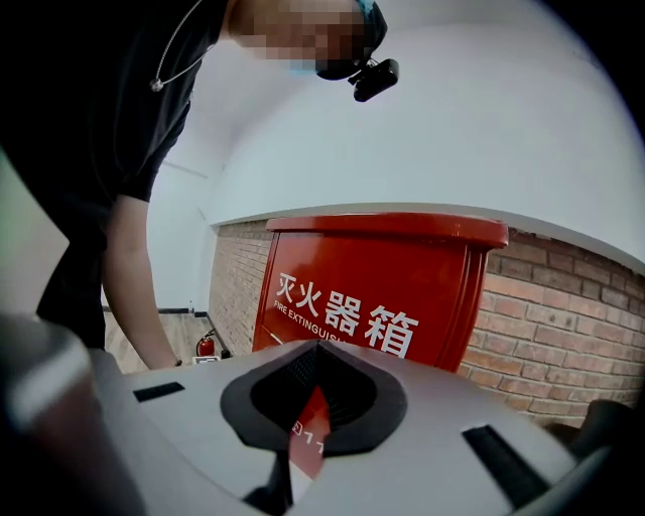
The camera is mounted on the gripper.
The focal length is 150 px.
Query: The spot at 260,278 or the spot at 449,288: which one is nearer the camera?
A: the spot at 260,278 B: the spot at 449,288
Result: B
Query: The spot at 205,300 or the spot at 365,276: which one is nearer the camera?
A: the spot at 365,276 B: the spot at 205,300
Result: A
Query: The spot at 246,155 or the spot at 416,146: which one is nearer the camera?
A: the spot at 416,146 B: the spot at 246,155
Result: A
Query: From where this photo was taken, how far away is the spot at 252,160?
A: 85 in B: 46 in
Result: B
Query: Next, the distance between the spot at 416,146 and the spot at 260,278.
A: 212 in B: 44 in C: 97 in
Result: B
